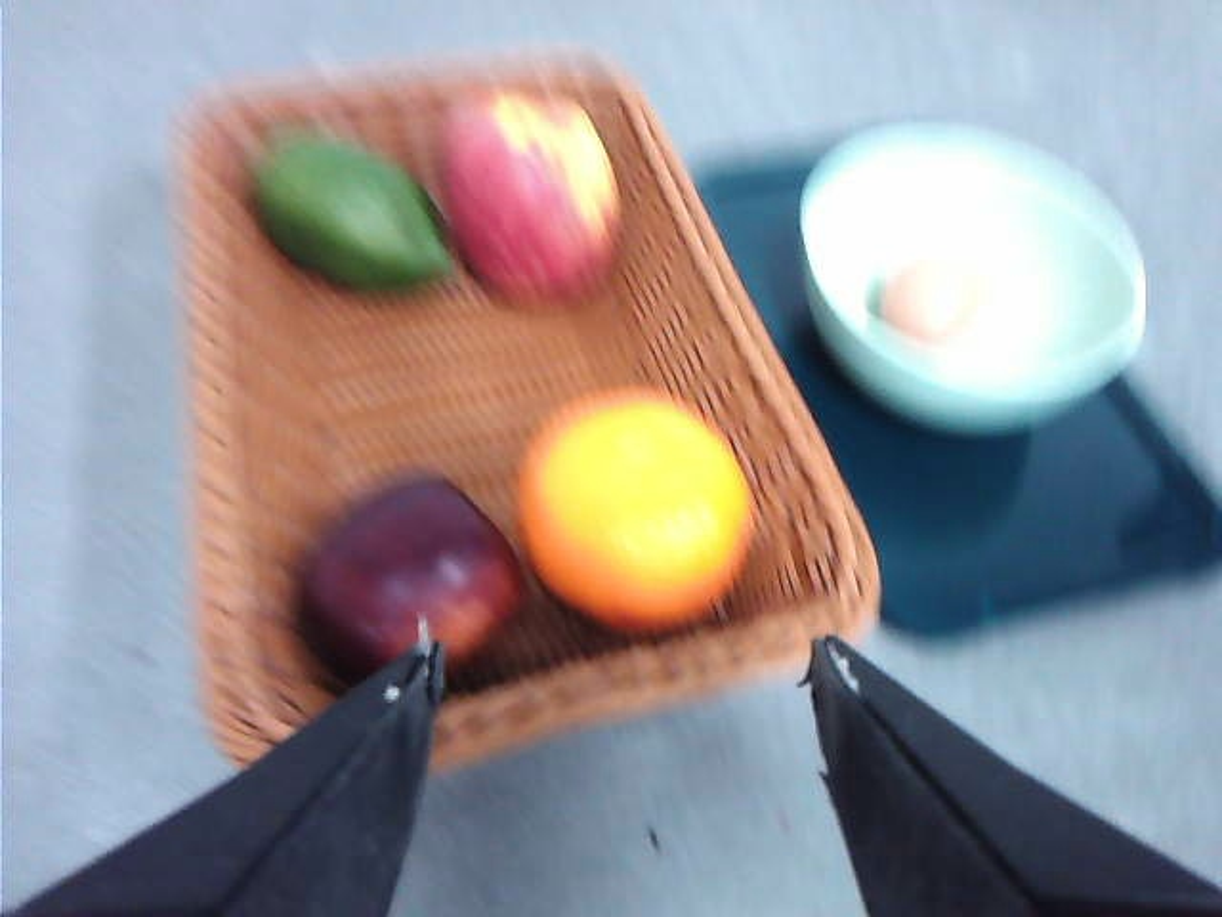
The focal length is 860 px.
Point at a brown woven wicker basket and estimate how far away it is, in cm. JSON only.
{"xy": [329, 390], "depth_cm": 35.4}
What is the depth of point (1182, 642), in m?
0.333
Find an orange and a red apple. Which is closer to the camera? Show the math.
Orange: pixel (634, 495), depth ≈ 26.5 cm
Red apple: pixel (527, 180), depth ≈ 33.7 cm
Depths: 26.5 < 33.7
Closer to the camera: orange
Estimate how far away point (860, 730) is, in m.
0.104
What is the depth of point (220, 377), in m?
0.287
